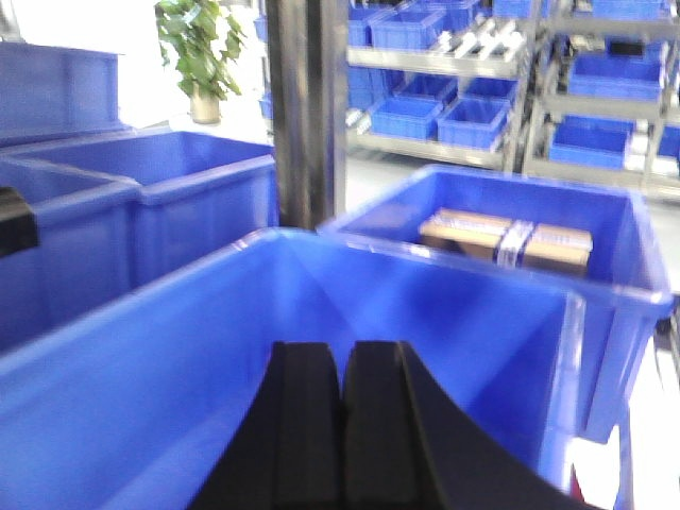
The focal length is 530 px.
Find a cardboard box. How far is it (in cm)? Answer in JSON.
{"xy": [506, 241], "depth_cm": 83.5}
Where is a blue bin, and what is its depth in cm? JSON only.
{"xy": [614, 323], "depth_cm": 49.0}
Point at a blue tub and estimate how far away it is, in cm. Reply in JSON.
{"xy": [55, 281], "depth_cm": 58.6}
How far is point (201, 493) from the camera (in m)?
0.07
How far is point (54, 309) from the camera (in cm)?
59.4
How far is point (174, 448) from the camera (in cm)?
47.3
